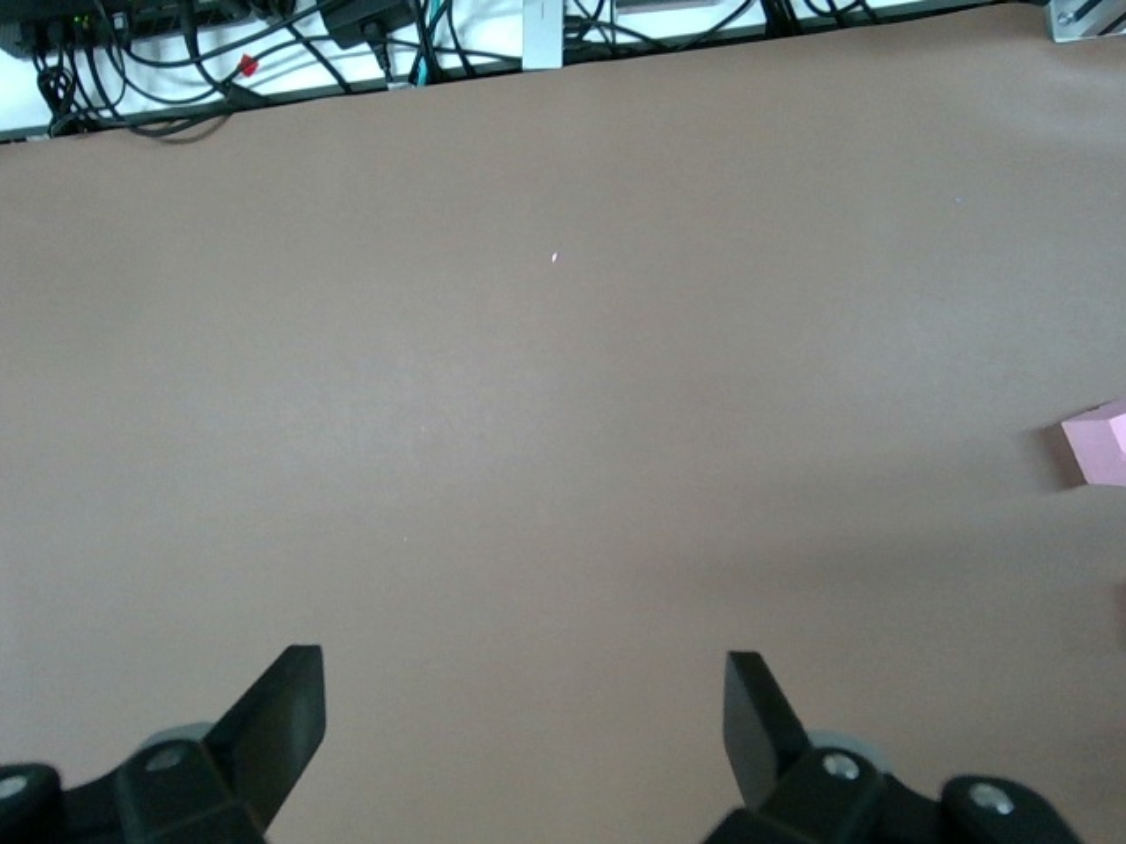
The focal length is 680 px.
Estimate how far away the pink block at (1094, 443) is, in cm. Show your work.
Real span ≈ 6.6 cm
Opposite edges: (1094, 410), (1094, 482)
Span in the image = 482 - 410 = 72 px
Depth = focal length * real span / span in the image = 680 * 6.6 / 72 = 62.3 cm
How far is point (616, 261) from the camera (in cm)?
65.3
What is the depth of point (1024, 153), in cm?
63.3
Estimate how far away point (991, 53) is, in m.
0.637
